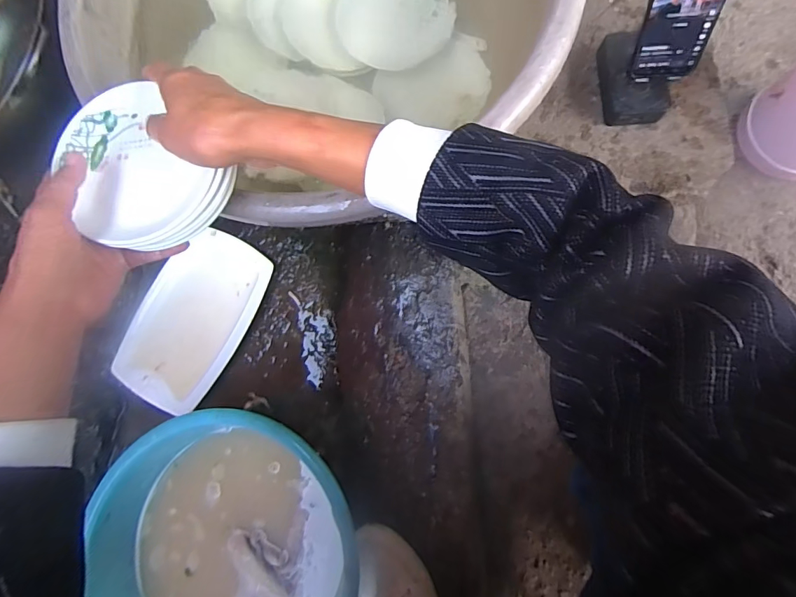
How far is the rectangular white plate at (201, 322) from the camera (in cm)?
77.7
